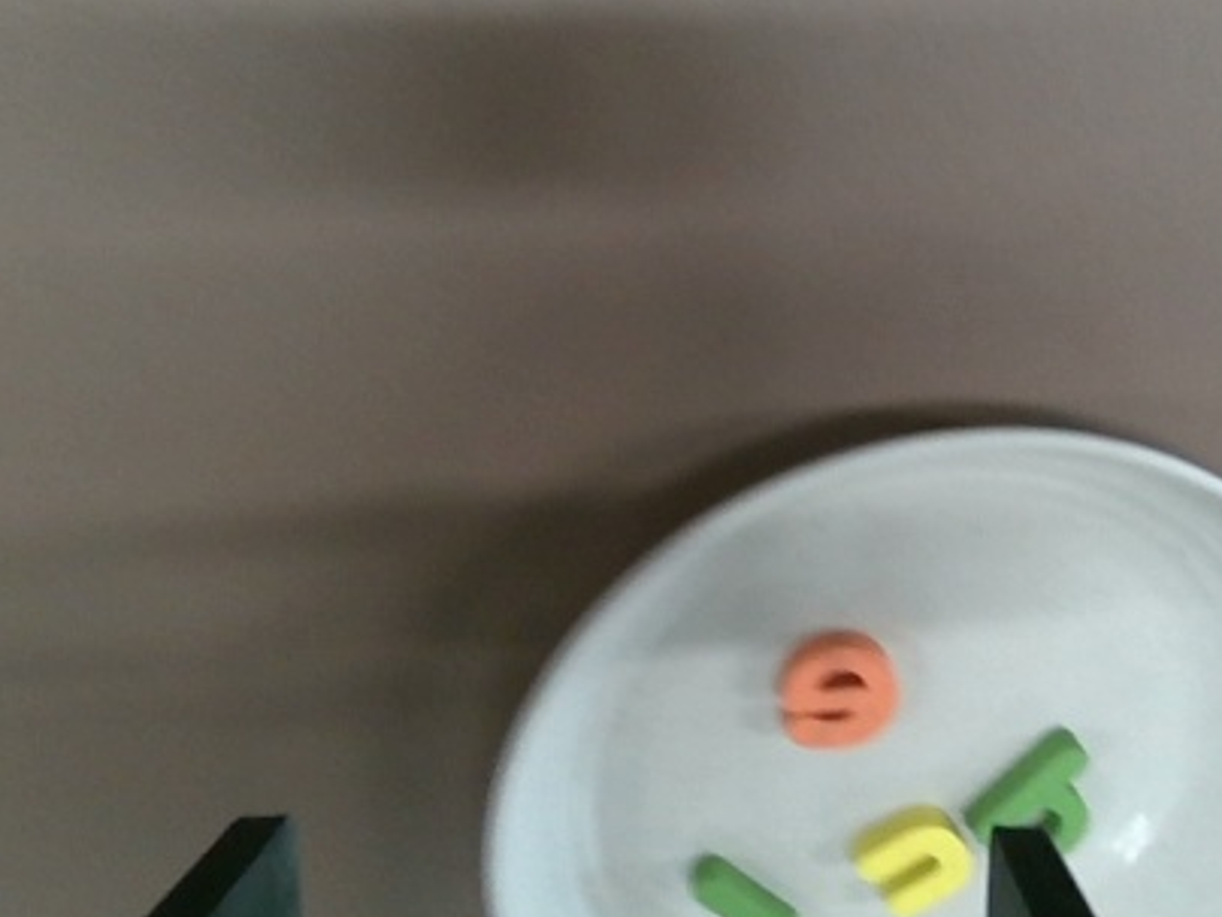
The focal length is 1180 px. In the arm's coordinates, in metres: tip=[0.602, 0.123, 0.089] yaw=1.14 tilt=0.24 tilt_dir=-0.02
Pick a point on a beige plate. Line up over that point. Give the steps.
Beige plate: at (1208, 570)
Where the gripper would land: (636, 607)
Gap right in the picture ≈ 0.123 m
Gap up in the picture ≈ -0.005 m (measured in the arm's xy plane; from this camera angle, the point appears above the landing spot)
Picture right, in the arm's axes = (cos(yaw), sin(yaw)) = (cos(1.14), sin(1.14)) = (0.418, 0.909)
Picture up, in the arm's axes = (-sin(yaw), cos(yaw)) = (-0.909, 0.418)
Move = gap right · picture right + gap up · picture up = 0.123 · (0.418, 0.909) + (-0.005) · (-0.909, 0.418) = (0.056, 0.110) m
New position = tip + move = (0.602, 0.123) + (0.056, 0.110) = (0.658, 0.233) m
Distance to move = √(0.056² + 0.110²) = 0.123 m
Lined up already (within 0.02 m)? 0.123 ≥ 0.02, so no
